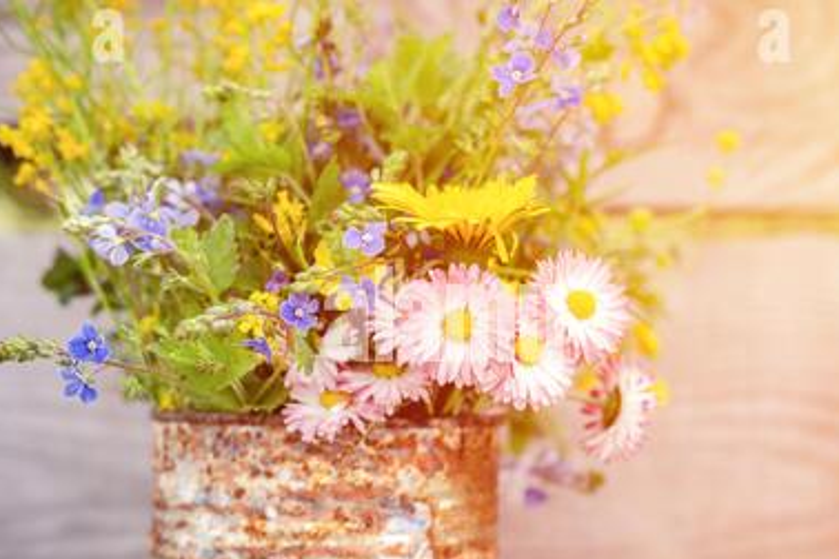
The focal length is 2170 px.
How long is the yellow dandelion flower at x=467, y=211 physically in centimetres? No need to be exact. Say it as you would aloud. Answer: Four centimetres.
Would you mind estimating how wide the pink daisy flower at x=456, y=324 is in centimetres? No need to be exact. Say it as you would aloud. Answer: Three centimetres.
